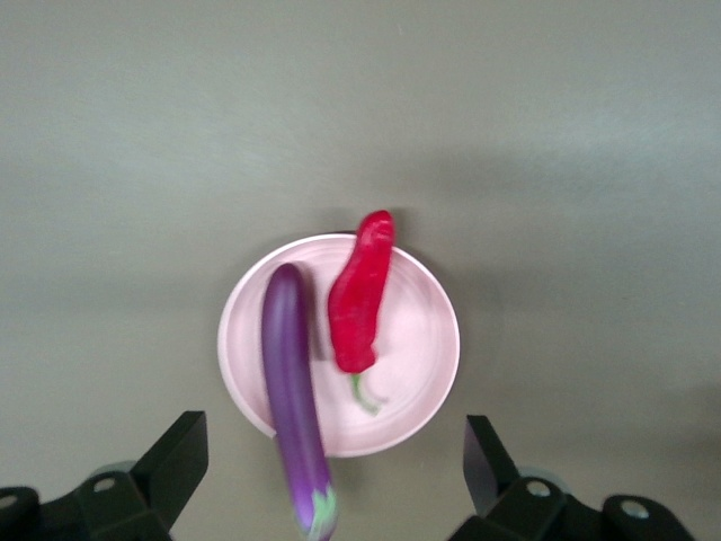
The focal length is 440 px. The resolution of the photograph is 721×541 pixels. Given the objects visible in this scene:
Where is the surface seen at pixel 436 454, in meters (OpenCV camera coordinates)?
(0.069, 0.172, 0.416)

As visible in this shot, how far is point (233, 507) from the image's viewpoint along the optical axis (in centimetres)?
42.9

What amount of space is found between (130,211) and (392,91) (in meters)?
0.23

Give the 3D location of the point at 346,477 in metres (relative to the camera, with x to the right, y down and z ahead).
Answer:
(-0.017, 0.196, 0.422)

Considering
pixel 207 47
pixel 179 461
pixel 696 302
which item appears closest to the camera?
pixel 179 461

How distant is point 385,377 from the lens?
0.39 metres

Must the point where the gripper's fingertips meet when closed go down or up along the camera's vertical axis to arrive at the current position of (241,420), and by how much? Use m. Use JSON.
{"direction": "down", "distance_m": 0.073}

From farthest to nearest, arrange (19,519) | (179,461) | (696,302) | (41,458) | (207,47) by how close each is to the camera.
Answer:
(41,458) > (696,302) > (207,47) > (179,461) > (19,519)

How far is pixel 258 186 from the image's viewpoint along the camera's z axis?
0.35m

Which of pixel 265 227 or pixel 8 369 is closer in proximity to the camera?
pixel 265 227

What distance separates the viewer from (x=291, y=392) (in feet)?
1.12

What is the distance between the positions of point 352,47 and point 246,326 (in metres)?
0.23

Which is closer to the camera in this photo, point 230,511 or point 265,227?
point 265,227

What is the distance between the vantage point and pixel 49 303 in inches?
14.74

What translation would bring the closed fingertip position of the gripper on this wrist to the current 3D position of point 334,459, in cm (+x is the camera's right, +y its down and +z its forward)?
(-1.8, 11.4, 25.3)

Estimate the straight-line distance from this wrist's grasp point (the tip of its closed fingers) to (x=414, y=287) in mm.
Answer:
208

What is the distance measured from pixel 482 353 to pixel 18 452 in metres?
0.45

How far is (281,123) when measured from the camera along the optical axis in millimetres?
340

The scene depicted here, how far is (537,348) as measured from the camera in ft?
1.28

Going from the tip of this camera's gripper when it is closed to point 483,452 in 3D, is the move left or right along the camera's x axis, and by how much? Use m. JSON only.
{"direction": "right", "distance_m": 0.045}

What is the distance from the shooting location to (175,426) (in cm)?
13.6

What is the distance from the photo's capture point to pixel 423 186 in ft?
1.16

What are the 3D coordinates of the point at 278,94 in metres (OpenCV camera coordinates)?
(-0.066, -0.139, 0.335)

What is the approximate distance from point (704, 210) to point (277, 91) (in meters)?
0.36

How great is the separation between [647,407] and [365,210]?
32.2cm

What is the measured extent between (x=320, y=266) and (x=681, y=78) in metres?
0.32

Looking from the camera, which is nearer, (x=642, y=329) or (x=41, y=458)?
(x=642, y=329)
